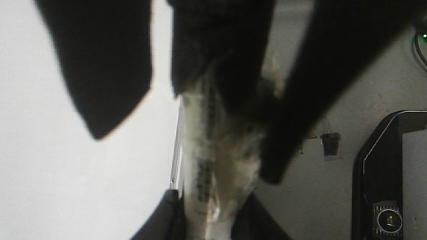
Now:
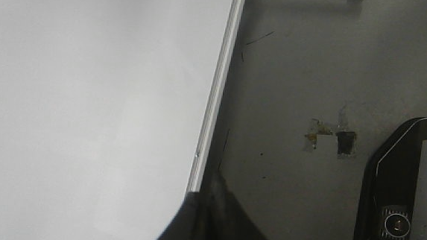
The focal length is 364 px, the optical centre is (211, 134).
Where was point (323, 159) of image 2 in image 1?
[311, 163]
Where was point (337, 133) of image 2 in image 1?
[322, 136]
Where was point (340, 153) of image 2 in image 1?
[326, 155]
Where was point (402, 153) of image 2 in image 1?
[386, 149]
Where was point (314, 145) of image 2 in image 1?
[301, 150]
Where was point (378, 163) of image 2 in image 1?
[365, 161]
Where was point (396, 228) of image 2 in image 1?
[388, 224]
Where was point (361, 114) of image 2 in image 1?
[342, 114]
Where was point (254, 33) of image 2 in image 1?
hidden
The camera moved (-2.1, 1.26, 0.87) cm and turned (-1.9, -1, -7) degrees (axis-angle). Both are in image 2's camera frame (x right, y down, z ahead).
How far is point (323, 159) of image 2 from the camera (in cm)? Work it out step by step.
In image 1: (311, 163)
Lens distortion: small
With the camera's turn undone = (311, 163) rotated by (1.9, 1, 7) degrees = (314, 163)
Shift in x = 314 − 323 = -9 px, too small to triangulate
Depth ≈ 98.5 cm
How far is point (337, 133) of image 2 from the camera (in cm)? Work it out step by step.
In image 1: (322, 136)
Lens distortion: small
With the camera's turn undone = (322, 136) rotated by (1.9, 1, 7) degrees = (329, 138)
Shift in x = 329 − 337 = -8 px, too small to triangulate
Depth ≈ 98.8 cm
